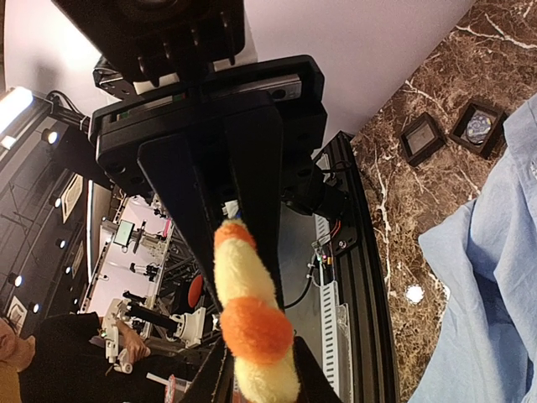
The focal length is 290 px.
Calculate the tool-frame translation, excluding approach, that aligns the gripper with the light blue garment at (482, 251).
7.8 inches right / 1.6 inches down
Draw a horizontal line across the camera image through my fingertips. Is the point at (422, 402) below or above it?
below
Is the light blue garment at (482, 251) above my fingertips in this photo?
yes
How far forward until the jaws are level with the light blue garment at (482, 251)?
4.1 inches
